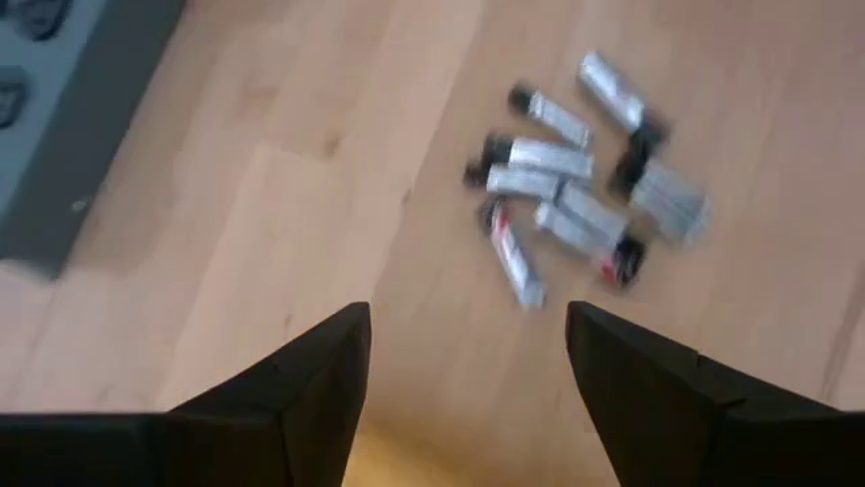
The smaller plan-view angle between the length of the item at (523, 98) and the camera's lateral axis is 41°.
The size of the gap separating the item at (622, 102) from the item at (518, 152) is 1.7 centimeters.
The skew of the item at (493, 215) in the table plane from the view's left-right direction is 67°.
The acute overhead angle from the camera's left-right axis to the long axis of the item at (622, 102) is 56°.
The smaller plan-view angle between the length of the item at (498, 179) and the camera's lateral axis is 15°.
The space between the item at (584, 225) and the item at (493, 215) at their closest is 0.9 centimeters.
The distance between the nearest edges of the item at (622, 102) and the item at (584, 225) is 3.2 centimeters.
